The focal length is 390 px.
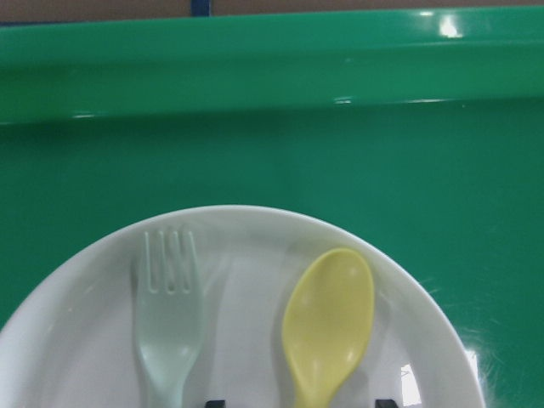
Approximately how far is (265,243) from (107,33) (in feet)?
0.296

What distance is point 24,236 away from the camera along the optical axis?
0.506 feet

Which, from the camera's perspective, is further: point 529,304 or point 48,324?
point 529,304

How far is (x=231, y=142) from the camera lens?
0.526 ft

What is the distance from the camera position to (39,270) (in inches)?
6.05

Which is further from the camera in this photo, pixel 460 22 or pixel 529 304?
pixel 529 304

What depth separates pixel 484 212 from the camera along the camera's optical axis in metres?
0.163

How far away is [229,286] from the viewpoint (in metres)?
0.152

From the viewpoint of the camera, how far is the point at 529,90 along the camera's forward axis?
16.4 cm

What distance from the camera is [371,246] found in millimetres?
142

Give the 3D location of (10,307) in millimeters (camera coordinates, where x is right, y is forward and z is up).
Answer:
(-101, 152, -39)

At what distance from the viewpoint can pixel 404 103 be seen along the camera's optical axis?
0.164 meters

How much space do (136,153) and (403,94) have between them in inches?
4.34

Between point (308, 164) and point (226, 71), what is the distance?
4.9 centimetres

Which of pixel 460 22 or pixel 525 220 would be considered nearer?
pixel 460 22

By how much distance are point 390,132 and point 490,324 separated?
3.49 inches

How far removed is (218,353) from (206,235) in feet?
0.148

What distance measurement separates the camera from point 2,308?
0.498 ft

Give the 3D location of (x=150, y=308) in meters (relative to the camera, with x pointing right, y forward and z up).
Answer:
(-0.045, 0.147, -0.038)

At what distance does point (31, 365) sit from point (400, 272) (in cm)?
13.6

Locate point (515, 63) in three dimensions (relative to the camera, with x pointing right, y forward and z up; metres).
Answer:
(0.091, 0.147, 0.053)
